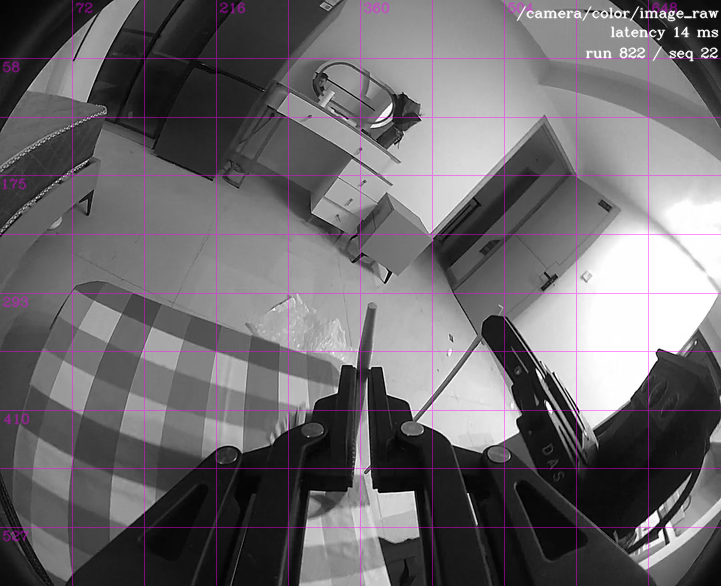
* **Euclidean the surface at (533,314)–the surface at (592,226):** 112 centimetres
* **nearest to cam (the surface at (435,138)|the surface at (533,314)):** The surface at (435,138)
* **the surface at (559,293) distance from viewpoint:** 224 centimetres
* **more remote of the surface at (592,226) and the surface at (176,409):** The surface at (592,226)
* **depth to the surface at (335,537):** 33 centimetres
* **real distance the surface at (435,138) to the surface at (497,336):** 226 centimetres
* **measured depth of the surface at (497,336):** 15 centimetres
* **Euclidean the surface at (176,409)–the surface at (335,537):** 31 centimetres
